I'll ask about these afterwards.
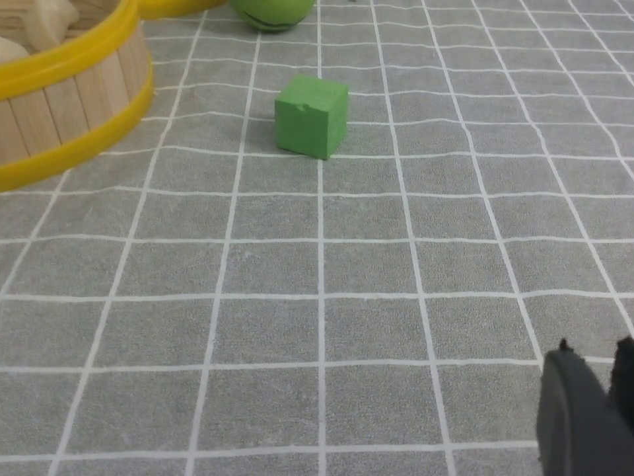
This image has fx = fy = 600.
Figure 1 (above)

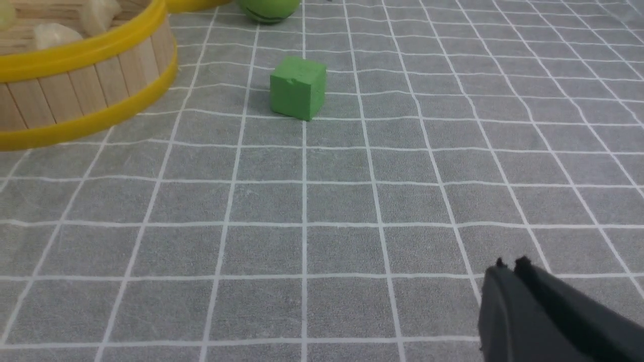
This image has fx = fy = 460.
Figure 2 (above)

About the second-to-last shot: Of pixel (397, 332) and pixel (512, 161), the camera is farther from pixel (512, 161).
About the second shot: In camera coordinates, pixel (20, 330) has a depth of 223 millimetres.
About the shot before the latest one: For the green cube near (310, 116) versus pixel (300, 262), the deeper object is the green cube near (310, 116).
